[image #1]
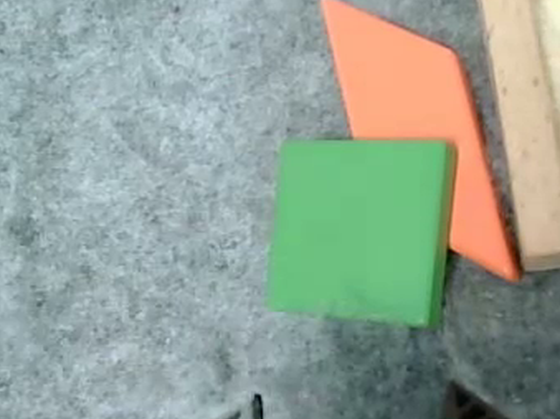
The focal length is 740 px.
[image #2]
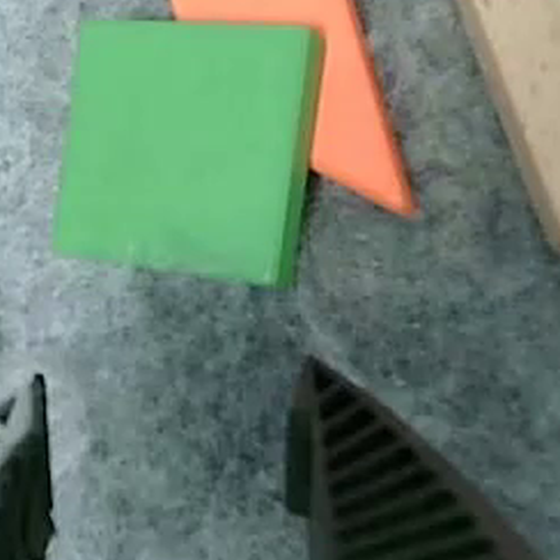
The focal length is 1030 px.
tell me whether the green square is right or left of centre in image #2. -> left
